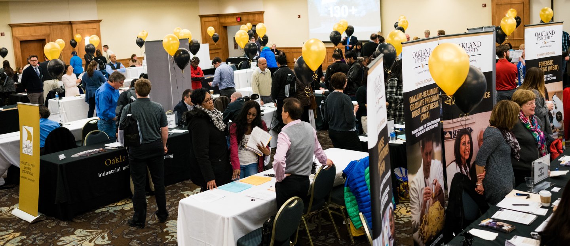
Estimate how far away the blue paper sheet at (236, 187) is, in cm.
407.8
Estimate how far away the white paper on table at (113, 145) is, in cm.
557.8
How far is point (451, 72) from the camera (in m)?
3.262
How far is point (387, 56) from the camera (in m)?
6.363
